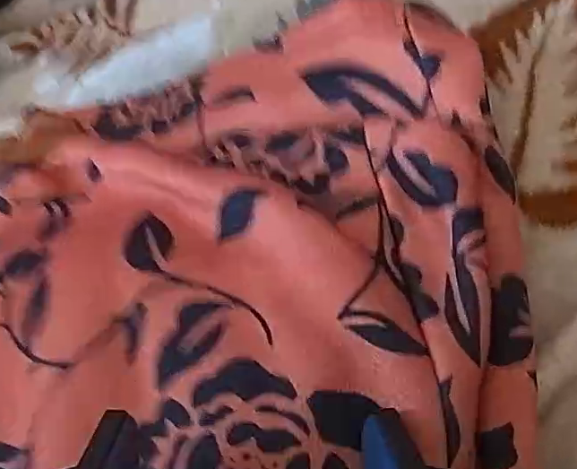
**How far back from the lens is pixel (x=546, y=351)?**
148 mm

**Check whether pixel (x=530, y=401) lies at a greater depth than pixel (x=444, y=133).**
no

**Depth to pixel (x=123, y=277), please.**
167 mm

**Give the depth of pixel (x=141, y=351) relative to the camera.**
151 mm

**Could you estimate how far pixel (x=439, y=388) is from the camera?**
123 mm

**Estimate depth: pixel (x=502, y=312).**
138 mm

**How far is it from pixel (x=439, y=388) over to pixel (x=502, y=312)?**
30 mm

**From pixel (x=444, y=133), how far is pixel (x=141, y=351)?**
110 mm

